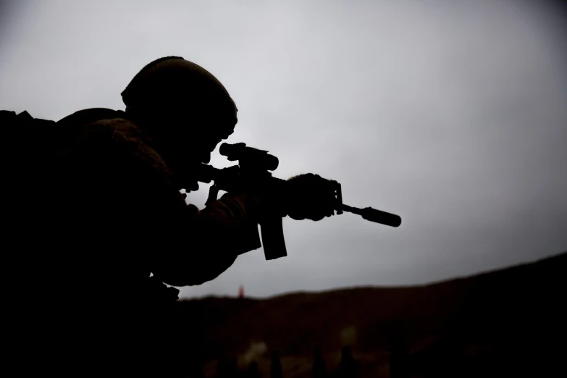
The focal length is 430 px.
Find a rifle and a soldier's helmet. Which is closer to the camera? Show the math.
Rifle: at (268, 183), depth ~ 119.5 cm
Soldier's helmet: at (181, 98), depth ~ 99.0 cm
Comparison: 99.0 < 119.5
Answer: soldier's helmet
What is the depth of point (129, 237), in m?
0.793
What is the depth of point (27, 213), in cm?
73.4
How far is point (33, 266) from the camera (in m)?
0.720
